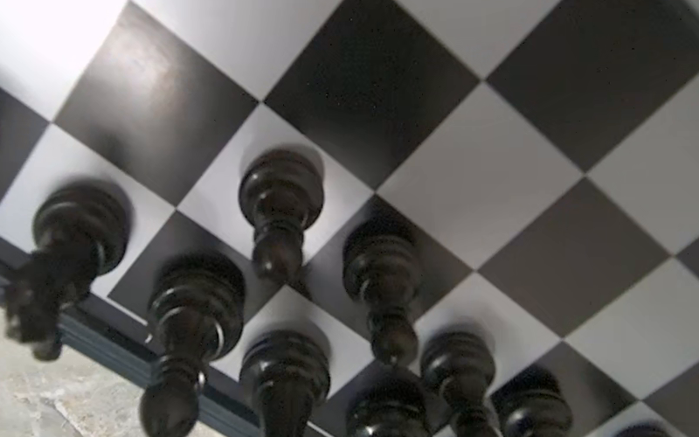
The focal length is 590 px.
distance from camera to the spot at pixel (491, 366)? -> 13.2 centimetres
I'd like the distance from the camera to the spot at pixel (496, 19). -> 9.8 centimetres
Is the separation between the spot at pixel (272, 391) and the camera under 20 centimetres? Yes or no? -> yes
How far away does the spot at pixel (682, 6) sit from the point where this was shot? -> 10.0 centimetres
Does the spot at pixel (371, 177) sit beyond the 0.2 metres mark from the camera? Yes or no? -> no
